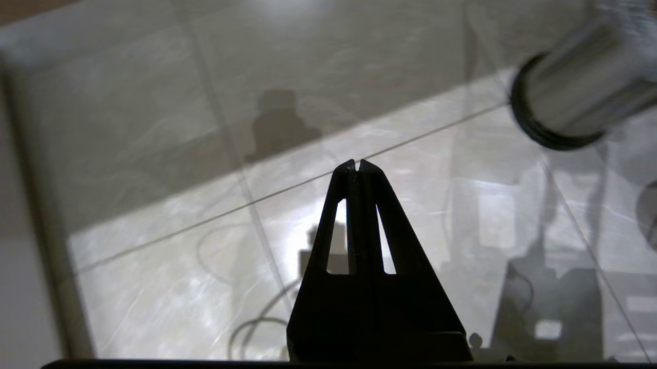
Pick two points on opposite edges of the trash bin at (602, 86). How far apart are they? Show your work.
Actual size ≈ 17.4 cm
Edges: (570, 34), (623, 120)
Apparent size = √((623 - 570)² + (120 - 34)²) = 101 px
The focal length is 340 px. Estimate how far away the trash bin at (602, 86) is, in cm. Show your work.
Distance from the camera = focal length × actual size / apparent size = 340 × 17.4 / 101 = 58.6 cm
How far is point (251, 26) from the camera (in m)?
0.76
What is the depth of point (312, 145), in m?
0.70
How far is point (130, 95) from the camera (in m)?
0.73
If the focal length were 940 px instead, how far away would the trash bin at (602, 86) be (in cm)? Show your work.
Distance from the camera = focal length × actual size / apparent size = 940 × 17.4 / 101 = 161.9 cm
